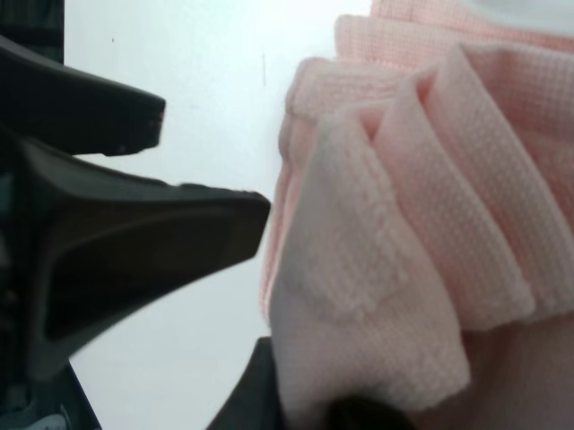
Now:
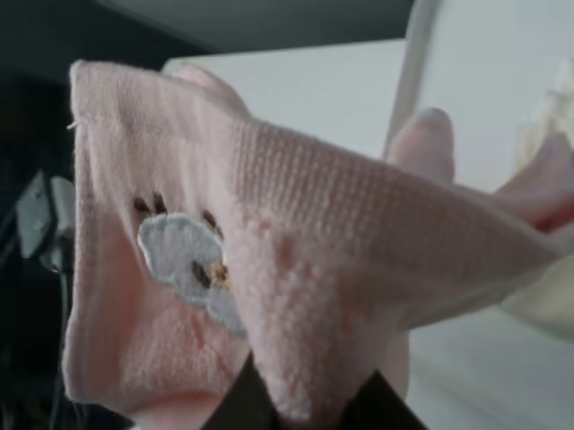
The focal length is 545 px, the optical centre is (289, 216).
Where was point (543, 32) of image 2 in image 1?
out of view
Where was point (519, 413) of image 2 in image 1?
out of view
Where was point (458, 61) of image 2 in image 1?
out of view
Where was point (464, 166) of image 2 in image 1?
out of view
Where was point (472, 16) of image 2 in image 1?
out of view
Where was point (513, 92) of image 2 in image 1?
out of view
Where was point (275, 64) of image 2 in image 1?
out of view
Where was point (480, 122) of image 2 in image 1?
out of view
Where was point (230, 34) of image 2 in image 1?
out of view
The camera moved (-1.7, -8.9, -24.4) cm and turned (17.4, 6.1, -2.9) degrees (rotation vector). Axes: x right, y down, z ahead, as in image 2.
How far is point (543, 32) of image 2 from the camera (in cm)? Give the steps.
Match in image 1: out of view, so can't triangulate
Depth: about 33.5 cm
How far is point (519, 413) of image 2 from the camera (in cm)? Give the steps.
Match in image 1: out of view, so can't triangulate
Depth: about 31.1 cm
